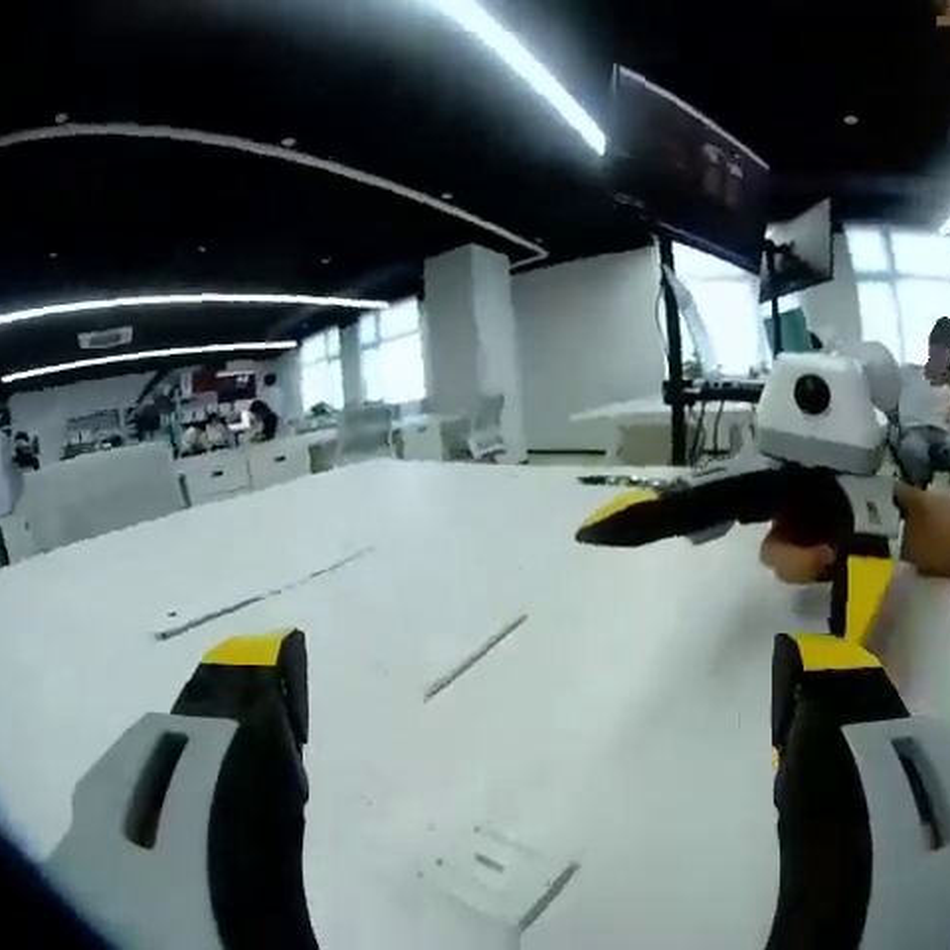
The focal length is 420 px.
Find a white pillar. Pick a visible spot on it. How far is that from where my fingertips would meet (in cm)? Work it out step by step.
Where the fingertips would meet: at (525, 627), depth ≈ 12.4 cm
White pillar: at (472, 341), depth ≈ 443.5 cm
Ahead = object depth − fingertip depth = 443.5 − 12.4 = 431.1 cm
Right of the fingertips ≈ -67.8 cm
Down from the fingertips ≈ -141.1 cm
Straight-line distance = √(ahead² + right² + down²) = √(431.1² + (-67.8)² + (-141.1)²) = 458.6 cm
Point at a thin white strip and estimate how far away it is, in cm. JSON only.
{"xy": [274, 345], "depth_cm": 539.1}
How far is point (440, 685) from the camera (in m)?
0.221
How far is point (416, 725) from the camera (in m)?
0.188
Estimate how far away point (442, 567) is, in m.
0.410
